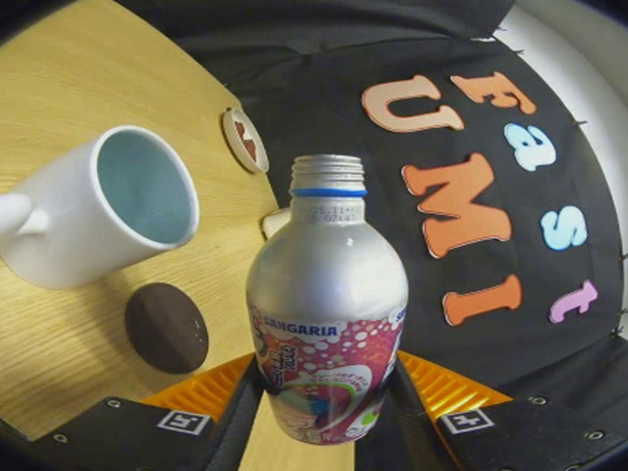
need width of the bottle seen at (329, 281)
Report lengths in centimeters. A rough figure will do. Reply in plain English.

I'd estimate 6 centimeters.

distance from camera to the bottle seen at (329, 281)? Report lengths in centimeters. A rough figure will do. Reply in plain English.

Depth: 10 centimeters.

